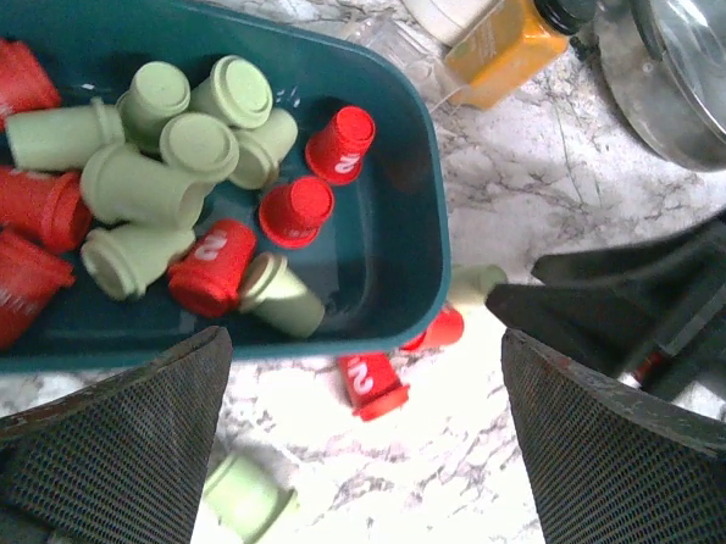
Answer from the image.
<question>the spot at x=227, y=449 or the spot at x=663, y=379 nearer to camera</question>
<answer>The spot at x=663, y=379.</answer>
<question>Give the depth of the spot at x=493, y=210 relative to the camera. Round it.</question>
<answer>About 15 inches.</answer>
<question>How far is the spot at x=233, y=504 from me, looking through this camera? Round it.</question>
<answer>About 8 inches.</answer>
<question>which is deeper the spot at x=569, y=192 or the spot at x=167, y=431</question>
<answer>The spot at x=569, y=192.</answer>
